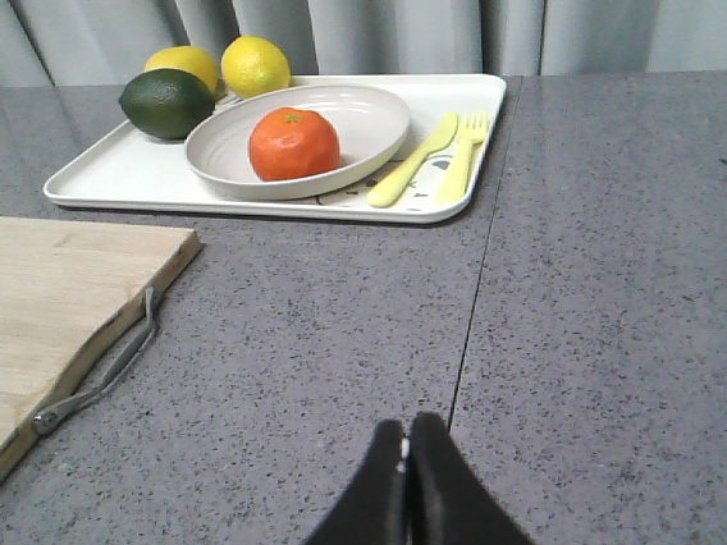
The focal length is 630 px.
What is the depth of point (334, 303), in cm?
40.8
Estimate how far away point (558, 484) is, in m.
0.29
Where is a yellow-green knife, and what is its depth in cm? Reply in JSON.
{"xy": [391, 186], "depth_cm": 50.1}
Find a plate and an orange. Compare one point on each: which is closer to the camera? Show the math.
Plate: pixel (367, 115), depth ≈ 61.9 cm
Orange: pixel (295, 141), depth ≈ 48.1 cm
Comparison: 48.1 < 61.9
Answer: orange
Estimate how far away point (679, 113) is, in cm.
56.9
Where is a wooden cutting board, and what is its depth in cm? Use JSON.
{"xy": [74, 278], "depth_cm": 43.3}
